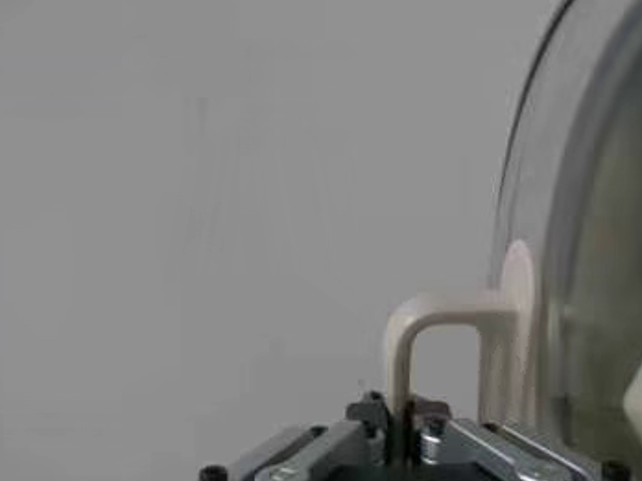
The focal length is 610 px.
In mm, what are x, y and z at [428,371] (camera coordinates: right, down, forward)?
(91, 110, 502)

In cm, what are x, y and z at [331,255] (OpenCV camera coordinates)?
(0.9, 1.3, 50.9)

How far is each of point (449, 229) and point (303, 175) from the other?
12.8 cm

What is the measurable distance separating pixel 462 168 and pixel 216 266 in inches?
8.65

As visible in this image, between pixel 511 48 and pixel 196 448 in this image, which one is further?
pixel 196 448

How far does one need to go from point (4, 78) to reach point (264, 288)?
0.283 metres

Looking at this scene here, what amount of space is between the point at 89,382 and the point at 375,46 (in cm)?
37.4

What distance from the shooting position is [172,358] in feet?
1.729

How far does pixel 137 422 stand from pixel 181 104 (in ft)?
0.904

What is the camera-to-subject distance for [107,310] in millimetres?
532

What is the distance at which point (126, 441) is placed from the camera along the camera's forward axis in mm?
534

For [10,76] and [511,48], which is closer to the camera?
[511,48]

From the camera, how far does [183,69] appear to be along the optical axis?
1.701 feet

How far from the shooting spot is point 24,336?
54.1 centimetres

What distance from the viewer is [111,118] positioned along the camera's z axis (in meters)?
0.526

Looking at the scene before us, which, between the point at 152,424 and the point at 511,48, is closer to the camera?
the point at 511,48

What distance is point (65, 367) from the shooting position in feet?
1.763

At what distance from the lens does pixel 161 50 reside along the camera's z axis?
520 millimetres

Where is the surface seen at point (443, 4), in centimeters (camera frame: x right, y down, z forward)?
(9.9, -18.9, 49.2)

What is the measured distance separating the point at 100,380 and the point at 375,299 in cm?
24.9

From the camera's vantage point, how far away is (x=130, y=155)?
52.6 cm
